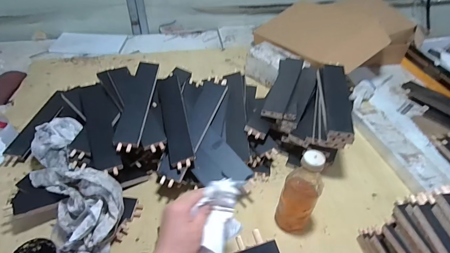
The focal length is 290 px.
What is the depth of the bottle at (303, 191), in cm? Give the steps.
Edges: (315, 149), (287, 232)
Physical size ~ 17.6 cm
Size in the image = sqrt((315 - 287)**2 + (232 - 149)**2) = 88 px
Depth = focal length * physical size / size in the image = 290 * 17.6 / 88 = 58.0 cm
